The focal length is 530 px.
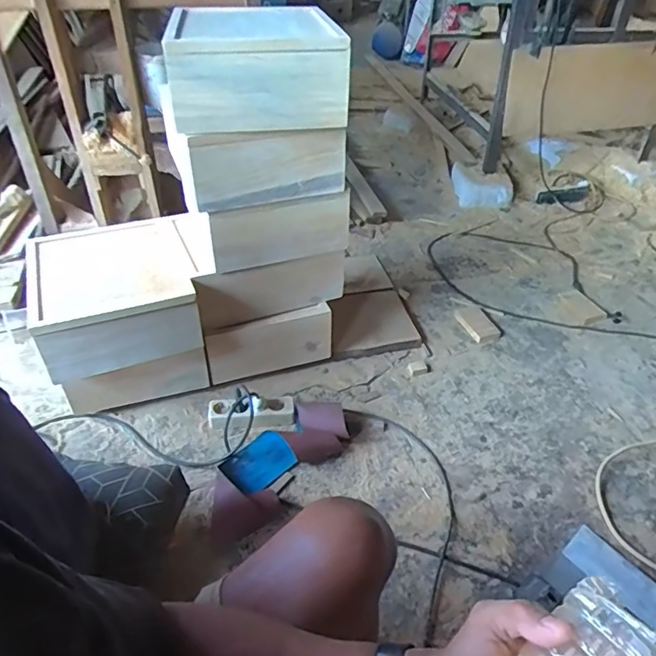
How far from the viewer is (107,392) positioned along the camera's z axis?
3.713ft

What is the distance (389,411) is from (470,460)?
0.682ft

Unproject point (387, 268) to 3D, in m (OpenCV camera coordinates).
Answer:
(0.183, -0.183, 1.624)

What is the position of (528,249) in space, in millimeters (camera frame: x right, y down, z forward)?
(648, -256, 1703)

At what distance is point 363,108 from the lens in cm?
265.5

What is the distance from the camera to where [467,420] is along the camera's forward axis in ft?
3.931

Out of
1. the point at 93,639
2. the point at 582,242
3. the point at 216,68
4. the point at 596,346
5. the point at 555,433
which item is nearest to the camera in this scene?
the point at 93,639

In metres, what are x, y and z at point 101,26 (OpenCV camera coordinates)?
(-0.646, -0.858, 1.507)

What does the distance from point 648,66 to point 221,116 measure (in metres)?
1.588

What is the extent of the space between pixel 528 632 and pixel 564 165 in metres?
2.051

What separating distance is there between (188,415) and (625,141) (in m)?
1.912

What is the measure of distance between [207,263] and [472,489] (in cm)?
83.6

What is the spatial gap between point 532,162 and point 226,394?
1.618 meters

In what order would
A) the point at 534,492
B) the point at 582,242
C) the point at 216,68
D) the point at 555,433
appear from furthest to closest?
the point at 582,242
the point at 555,433
the point at 534,492
the point at 216,68

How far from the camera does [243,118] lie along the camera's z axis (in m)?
0.909

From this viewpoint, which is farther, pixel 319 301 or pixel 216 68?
pixel 319 301

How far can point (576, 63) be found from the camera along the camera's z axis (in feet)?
5.631

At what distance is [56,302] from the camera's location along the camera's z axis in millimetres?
1318

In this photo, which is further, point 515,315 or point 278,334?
point 515,315

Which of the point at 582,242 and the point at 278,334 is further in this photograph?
the point at 582,242

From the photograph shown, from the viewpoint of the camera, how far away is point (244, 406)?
1.142 metres

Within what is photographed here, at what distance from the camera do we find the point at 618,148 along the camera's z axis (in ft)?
6.663

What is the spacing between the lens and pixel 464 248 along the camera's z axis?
5.647 feet
